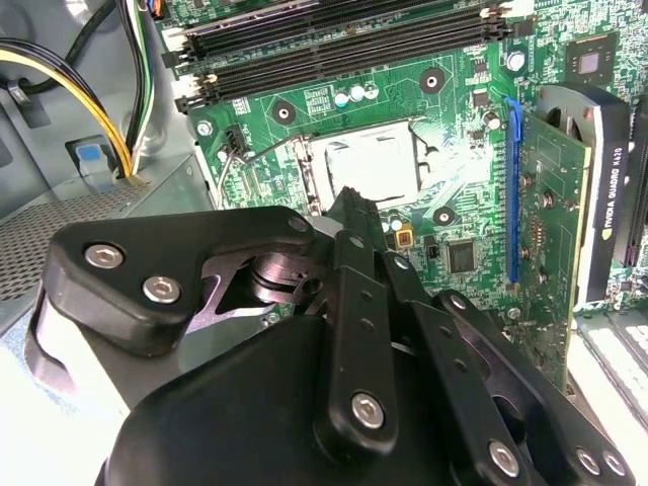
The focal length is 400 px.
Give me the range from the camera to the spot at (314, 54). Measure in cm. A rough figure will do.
about 19 centimetres
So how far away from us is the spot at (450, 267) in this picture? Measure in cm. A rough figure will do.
about 25 centimetres
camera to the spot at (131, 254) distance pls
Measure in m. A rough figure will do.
about 0.08 metres
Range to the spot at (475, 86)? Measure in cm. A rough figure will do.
about 19 centimetres
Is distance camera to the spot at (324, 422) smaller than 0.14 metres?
yes
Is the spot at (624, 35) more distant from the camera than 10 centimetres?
yes
